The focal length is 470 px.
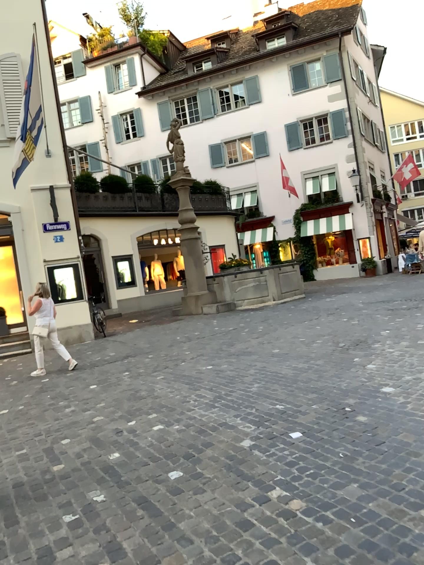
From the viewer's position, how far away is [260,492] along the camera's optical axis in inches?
108

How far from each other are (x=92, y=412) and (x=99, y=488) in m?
1.72

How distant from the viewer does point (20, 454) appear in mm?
3850

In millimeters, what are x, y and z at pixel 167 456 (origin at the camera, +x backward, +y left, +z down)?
(-3398, 312, 1306)

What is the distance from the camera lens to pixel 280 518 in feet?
8.04

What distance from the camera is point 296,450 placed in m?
3.21

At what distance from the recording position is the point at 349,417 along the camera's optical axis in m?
3.67

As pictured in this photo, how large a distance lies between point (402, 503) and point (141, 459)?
1.80m

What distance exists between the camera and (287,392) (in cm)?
443

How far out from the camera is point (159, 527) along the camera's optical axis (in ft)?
8.27

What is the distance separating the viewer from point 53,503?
9.68ft

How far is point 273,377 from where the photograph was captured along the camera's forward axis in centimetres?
497

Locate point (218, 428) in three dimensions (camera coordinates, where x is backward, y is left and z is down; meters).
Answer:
(-3.81, -0.06, 1.23)

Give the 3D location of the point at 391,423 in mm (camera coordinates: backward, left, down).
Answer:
(-3439, -1317, 1079)
